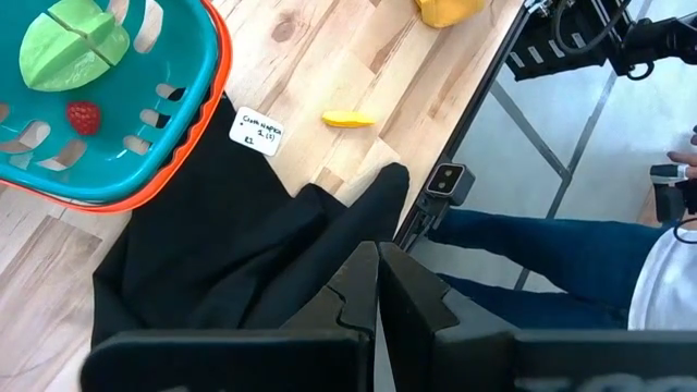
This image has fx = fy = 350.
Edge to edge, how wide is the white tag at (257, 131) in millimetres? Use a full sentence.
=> In reality, the white tag at (257, 131) is 49 millimetres wide.
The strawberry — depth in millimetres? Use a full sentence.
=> The range from the camera to the strawberry is 277 millimetres.
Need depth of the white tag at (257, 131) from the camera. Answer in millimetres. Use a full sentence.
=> The white tag at (257, 131) sits 358 millimetres from the camera.
